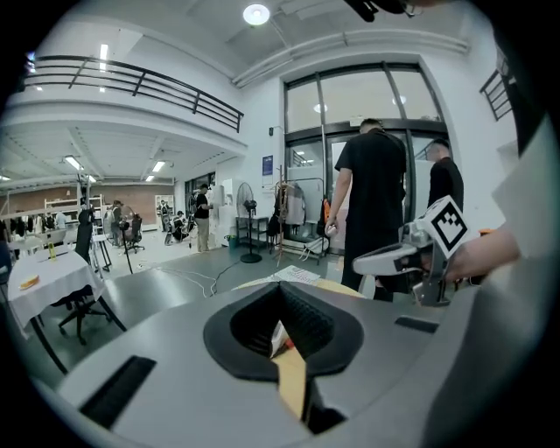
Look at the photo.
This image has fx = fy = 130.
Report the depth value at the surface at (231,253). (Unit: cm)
277.3 centimetres
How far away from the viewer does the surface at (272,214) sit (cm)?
298.3 centimetres
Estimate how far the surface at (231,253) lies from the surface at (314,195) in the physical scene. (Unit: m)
2.202 metres
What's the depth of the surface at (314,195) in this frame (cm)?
270.1 centimetres
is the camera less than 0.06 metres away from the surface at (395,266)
No
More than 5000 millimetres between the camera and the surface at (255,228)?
No
